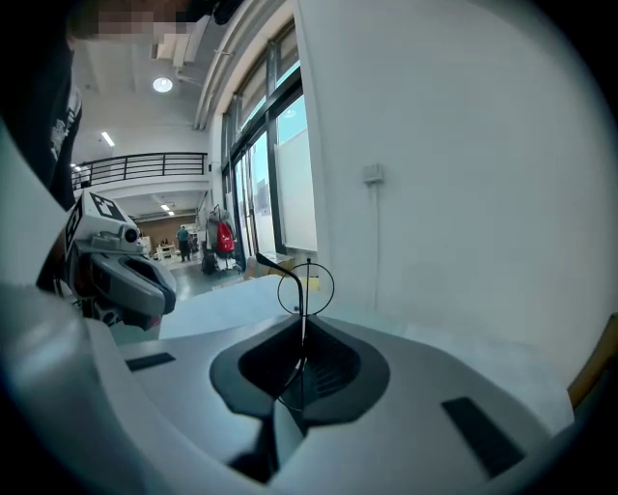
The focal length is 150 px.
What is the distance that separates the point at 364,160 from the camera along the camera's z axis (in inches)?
23.77

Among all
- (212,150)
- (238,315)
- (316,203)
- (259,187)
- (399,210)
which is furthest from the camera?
(212,150)

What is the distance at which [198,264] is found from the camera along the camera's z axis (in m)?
3.675

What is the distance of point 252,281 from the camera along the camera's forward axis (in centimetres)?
74.5

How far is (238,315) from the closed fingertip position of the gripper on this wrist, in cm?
44.4

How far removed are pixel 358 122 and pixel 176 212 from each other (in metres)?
5.415

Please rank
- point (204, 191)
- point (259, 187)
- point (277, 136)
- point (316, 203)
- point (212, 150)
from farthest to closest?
point (204, 191) > point (212, 150) > point (259, 187) > point (277, 136) > point (316, 203)

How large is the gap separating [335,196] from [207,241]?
3.062 metres

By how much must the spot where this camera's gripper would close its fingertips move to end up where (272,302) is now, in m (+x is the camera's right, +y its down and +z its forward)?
(-0.125, 0.165, 0.422)

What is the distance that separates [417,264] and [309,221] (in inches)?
41.58

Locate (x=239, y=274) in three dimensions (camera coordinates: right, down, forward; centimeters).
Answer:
(-143.5, 61.7, 291.2)

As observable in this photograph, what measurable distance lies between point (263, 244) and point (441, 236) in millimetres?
2163

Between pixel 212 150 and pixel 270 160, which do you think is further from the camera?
pixel 212 150

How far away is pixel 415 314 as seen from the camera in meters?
0.527

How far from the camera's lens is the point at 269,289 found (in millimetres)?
645

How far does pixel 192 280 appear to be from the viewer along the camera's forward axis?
258.9 centimetres

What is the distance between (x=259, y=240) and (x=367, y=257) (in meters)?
1.949

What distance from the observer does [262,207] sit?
2051 mm

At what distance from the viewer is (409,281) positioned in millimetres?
542

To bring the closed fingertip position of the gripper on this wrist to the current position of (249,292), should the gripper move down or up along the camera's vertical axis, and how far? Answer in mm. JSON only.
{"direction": "down", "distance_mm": 162}

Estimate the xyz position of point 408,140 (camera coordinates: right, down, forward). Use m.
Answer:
(0.412, -0.423, 0.442)

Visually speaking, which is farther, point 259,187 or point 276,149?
point 259,187

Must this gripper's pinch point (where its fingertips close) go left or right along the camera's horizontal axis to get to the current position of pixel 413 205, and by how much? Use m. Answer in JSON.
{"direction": "right", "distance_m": 0.429}

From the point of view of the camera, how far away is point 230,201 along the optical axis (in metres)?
3.175

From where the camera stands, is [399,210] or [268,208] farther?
[268,208]

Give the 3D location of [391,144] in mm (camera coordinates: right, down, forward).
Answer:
(359, -429, 496)

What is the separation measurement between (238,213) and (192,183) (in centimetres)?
249.8
